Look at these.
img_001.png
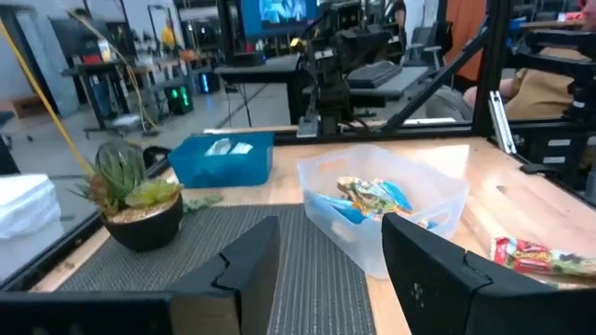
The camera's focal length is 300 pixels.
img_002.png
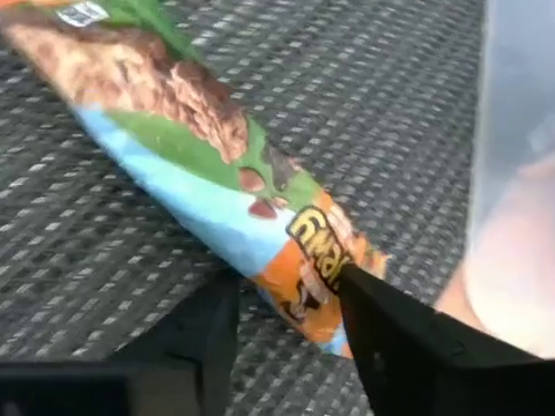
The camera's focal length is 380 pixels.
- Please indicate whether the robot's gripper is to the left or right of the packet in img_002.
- Right.
